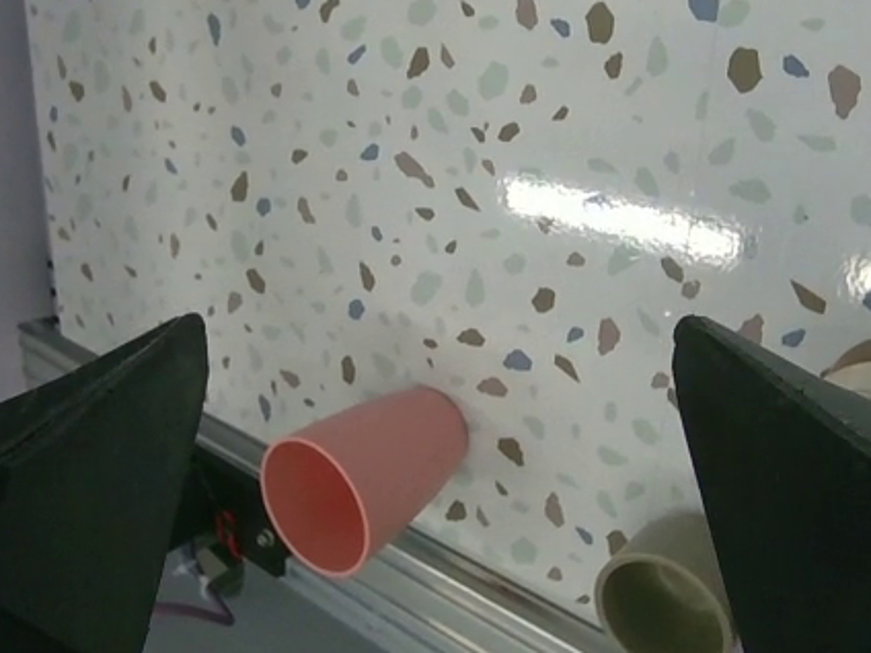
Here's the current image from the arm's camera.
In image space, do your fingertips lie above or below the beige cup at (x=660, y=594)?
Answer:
above
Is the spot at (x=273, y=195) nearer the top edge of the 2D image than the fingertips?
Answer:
yes
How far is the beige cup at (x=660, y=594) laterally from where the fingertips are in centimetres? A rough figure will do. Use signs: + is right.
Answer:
+11
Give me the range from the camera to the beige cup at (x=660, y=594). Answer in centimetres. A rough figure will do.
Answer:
41
